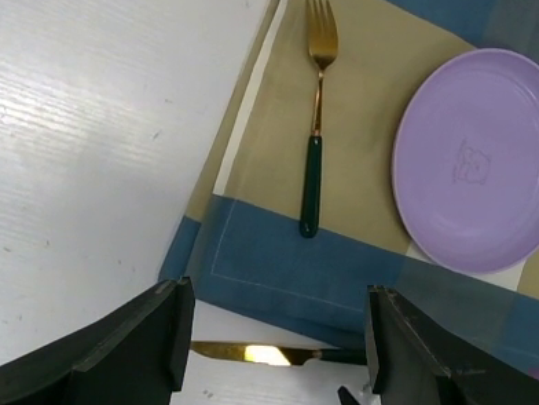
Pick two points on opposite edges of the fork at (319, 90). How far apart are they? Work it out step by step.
Physical span: about 18.3 cm
Edges: (316, 232), (322, 0)
Span in the image = sqrt((322 - 316)^2 + (232 - 0)^2) = 232 px
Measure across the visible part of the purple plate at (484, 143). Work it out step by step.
Physical span: about 19.8 cm
Edges: (484, 50), (484, 272)
Span in the image = 272 - 50 = 222 px
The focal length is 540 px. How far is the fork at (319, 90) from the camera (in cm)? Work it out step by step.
Depth = focal length * physical span / span in the image = 540 * 18.3 / 232 = 42.6 cm
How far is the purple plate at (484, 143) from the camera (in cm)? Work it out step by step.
Depth = focal length * physical span / span in the image = 540 * 19.8 / 222 = 48.2 cm
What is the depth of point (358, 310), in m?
0.480
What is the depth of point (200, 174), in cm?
41.4
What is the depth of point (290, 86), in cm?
42.7
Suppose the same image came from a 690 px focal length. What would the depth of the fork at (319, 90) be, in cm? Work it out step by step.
Depth = focal length * physical span / span in the image = 690 * 18.3 / 232 = 54.4 cm
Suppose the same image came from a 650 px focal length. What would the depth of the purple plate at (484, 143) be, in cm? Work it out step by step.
Depth = focal length * physical span / span in the image = 650 * 19.8 / 222 = 58.0 cm
